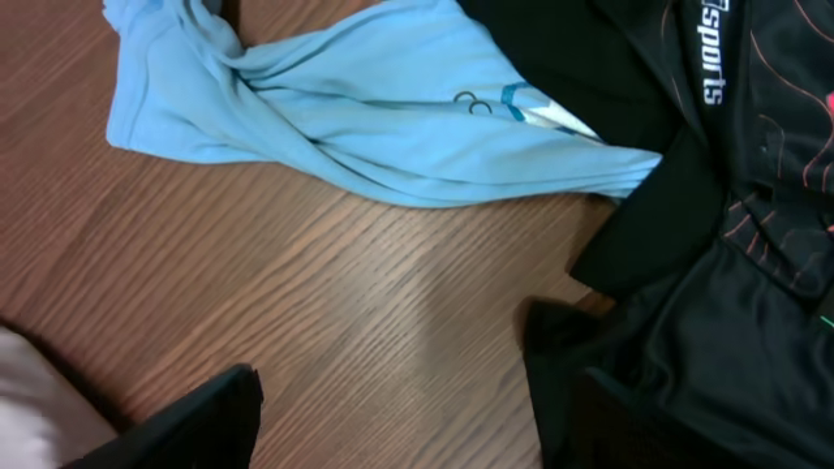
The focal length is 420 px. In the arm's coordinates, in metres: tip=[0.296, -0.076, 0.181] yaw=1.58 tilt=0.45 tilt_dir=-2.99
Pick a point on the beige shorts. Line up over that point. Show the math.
Beige shorts: at (33, 404)
Spot straight below the gripper: (434, 290)
Offset right in the image: about -0.292 m
Offset up in the image: about -0.086 m
Image right, in the arm's axes = (cos(yaw), sin(yaw)) = (cos(1.58), sin(1.58)) = (-0.009, 1.000)
Image up, in the arm's axes = (-sin(yaw), cos(yaw)) = (-1.000, -0.009)
Move = offset right * image right + offset up * image up = -0.292 * (-0.009, 1.000) + (-0.086) * (-1.000, -0.009) = (0.089, -0.291) m
New position = tip + move = (0.296, -0.076) + (0.089, -0.291) = (0.385, -0.367) m
Length of the move = sqrt(0.089^2 + (-0.291)^2) = 0.304 m
Lined up before moving (within 0.02 m)? 0.304 >= 0.02, so no
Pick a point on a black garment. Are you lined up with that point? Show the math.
Black garment: at (704, 262)
Spot straight below the gripper: (434, 290)
Offset right in the image: about 0.156 m
Offset up in the image: about 0.023 m
Image right, in the arm's axes = (cos(yaw), sin(yaw)) = (cos(1.58), sin(1.58)) = (-0.009, 1.000)
Image up, in the arm's axes = (-sin(yaw), cos(yaw)) = (-1.000, -0.009)
Move = offset right * image right + offset up * image up = 0.156 * (-0.009, 1.000) + 0.023 * (-1.000, -0.009) = (-0.024, 0.156) m
New position = tip + move = (0.296, -0.076) + (-0.024, 0.156) = (0.272, 0.080) m
Length of the move = sqrt((-0.024)^2 + 0.156^2) = 0.158 m
Lined up (within 0.02 m)? 0.158 >= 0.02, so no
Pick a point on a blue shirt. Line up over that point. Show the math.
Blue shirt: at (379, 119)
Spot straight below the gripper: (434, 290)
Offset right in the image: about -0.036 m
Offset up in the image: about 0.112 m
Image right, in the arm's axes = (cos(yaw), sin(yaw)) = (cos(1.58), sin(1.58)) = (-0.009, 1.000)
Image up, in the arm's axes = (-sin(yaw), cos(yaw)) = (-1.000, -0.009)
Move = offset right * image right + offset up * image up = -0.036 * (-0.009, 1.000) + 0.112 * (-1.000, -0.009) = (-0.112, -0.037) m
New position = tip + move = (0.296, -0.076) + (-0.112, -0.037) = (0.184, -0.113) m
Length of the move = sqrt((-0.112)^2 + (-0.037)^2) = 0.118 m
Lined up before moving (within 0.02 m)? 0.118 >= 0.02, so no
